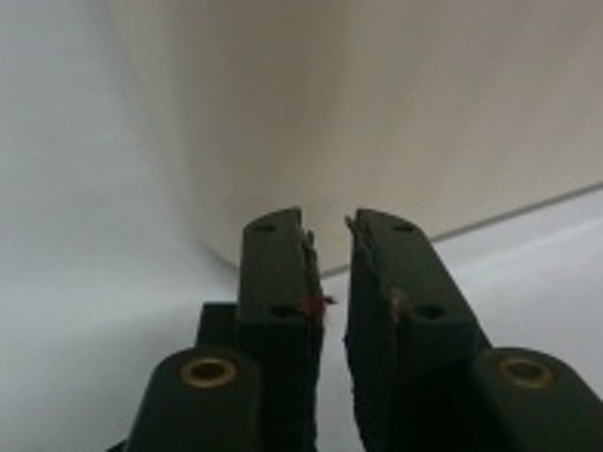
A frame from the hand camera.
### Could you check which is nearer to the camera, point (84, 284) or point (539, 382)? Tell me briefly.
Point (539, 382), it seems.

### What is the true 3D distance from point (521, 370) to point (539, 382)? Tell me briefly.
I'd say 0.3 cm.

### Length of the straight line joining point (358, 75) and point (84, 284)? Tell me briefly.
Around 8.6 cm.

### In terms of depth, which comes first from the camera: point (223, 56) or point (16, 72)? Tell me briefly.
point (223, 56)

### Given 10 cm, is point (84, 66) nearer the camera than that? Return a boolean.
False

### Is point (521, 370) further away from the camera than point (358, 75)? Return a boolean.
False

